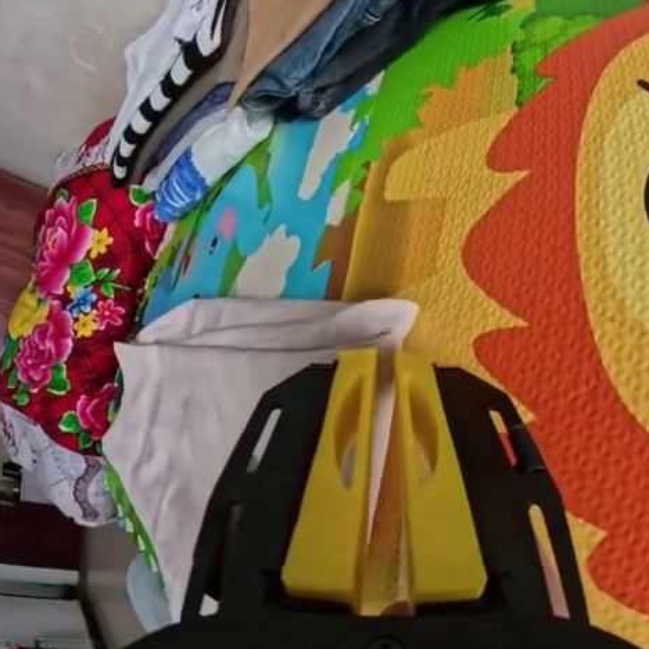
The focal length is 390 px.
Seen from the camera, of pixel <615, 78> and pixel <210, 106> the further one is pixel <210, 106>.
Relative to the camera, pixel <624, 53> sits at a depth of 173 mm.
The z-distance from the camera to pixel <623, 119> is 167 mm.
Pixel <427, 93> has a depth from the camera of 325 mm.
